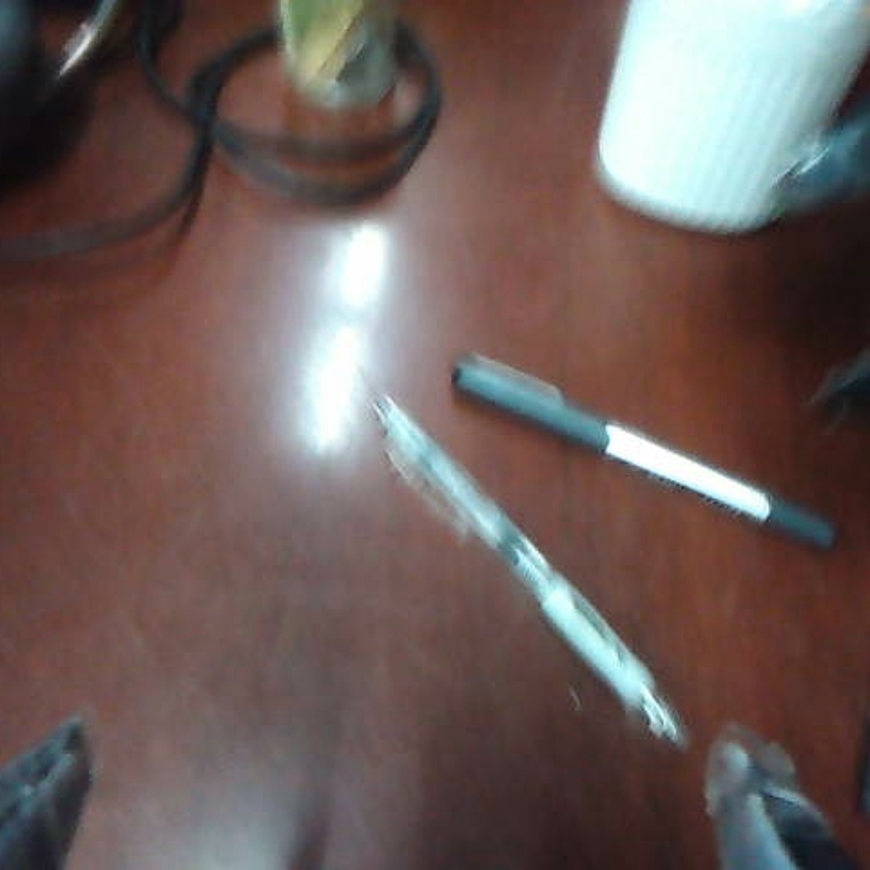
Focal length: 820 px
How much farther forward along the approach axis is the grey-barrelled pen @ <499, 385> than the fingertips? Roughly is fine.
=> roughly 19 centimetres
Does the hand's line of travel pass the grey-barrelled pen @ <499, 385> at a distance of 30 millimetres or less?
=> no
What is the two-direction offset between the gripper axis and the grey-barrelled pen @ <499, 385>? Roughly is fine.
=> right 1 centimetre / down 4 centimetres
